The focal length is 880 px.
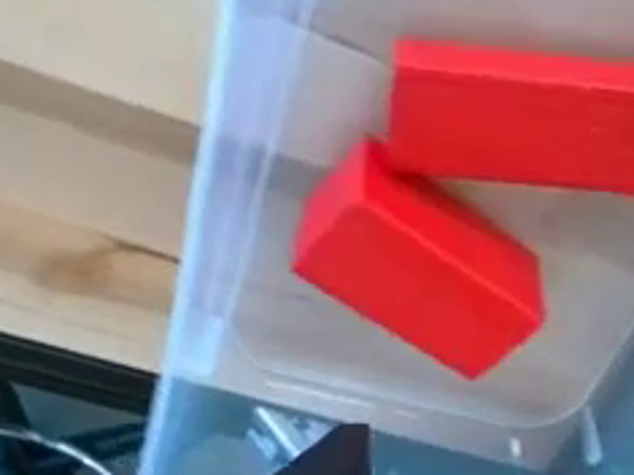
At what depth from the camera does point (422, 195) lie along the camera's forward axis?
8.71 inches

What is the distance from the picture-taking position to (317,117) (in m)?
0.230

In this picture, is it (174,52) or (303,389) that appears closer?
(174,52)

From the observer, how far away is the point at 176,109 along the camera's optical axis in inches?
9.16

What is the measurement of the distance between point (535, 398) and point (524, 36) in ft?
0.406

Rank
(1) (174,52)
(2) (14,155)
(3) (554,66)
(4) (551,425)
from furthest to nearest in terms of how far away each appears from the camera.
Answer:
(4) (551,425), (2) (14,155), (1) (174,52), (3) (554,66)

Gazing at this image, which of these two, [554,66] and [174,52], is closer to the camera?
[554,66]

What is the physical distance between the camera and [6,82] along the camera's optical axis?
23.4 cm

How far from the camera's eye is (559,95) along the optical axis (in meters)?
0.195

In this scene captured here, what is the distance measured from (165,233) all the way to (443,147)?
9.0 cm

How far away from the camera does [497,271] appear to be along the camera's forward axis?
0.217 meters

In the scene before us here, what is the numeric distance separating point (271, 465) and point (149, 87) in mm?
135

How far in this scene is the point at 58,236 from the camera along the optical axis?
260mm

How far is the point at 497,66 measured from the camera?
198mm

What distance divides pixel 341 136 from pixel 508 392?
4.17 inches

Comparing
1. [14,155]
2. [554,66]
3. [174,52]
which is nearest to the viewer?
[554,66]

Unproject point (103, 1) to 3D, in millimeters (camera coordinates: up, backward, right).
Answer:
(55, -218, -49)

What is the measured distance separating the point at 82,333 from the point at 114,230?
1.71 inches

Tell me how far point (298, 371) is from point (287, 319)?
0.073ft

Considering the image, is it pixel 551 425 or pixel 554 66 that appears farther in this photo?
pixel 551 425

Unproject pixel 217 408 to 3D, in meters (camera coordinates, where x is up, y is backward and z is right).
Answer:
(-0.057, -0.295, -0.032)

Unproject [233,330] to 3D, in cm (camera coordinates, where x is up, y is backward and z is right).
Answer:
(-2.9, -27.4, -2.5)

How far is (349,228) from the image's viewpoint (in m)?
0.210
